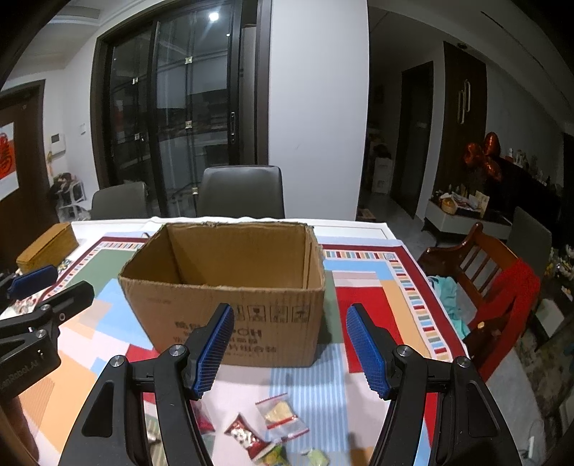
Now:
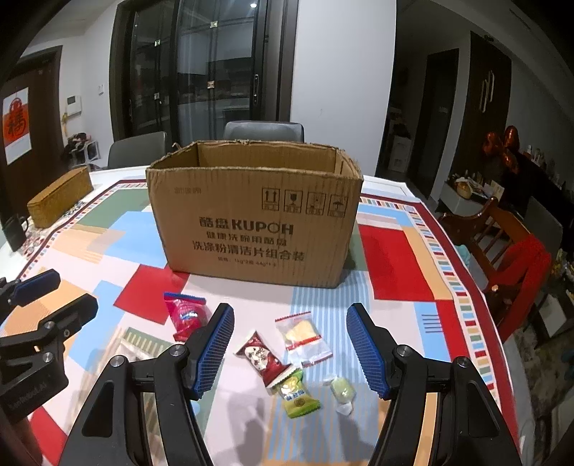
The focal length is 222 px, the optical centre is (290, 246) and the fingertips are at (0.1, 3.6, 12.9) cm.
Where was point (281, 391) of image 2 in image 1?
[264, 463]
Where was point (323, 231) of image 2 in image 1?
[289, 333]
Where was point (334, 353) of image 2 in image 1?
[310, 428]
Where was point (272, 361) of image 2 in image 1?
[255, 441]
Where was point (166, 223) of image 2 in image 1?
[145, 321]
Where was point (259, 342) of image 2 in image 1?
[242, 425]
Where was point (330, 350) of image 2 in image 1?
[306, 426]
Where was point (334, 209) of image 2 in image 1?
[297, 316]
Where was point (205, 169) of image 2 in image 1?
[170, 285]
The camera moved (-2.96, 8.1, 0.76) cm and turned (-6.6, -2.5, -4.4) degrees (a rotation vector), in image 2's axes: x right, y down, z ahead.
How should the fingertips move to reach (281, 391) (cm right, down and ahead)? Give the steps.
Match in image 1: (264, 463)
Lens distortion: too large to triangulate
Depth by eye ≈ 17.1 cm
Right of the camera ≈ -0.8 cm
Down from the camera ≈ 13.2 cm
Offset = (right, down, depth) − fingertips = (-0.8, 13.2, 17.1) − (0.1, 3.6, 12.9) = (-0.9, 9.6, 4.2) cm
Would closing now pinch that exact spot? no
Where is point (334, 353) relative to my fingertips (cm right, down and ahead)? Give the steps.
Match in image 1: (310, 428)
Lens distortion: too large to triangulate
Depth by eye ≈ 21.4 cm
Right of the camera ≈ 4.7 cm
Down from the camera ≈ 11.4 cm
Offset = (right, down, depth) − fingertips = (4.7, 11.4, 21.4) − (0.1, 3.6, 12.9) = (4.6, 7.8, 8.5) cm
Would closing now pinch that exact spot? no
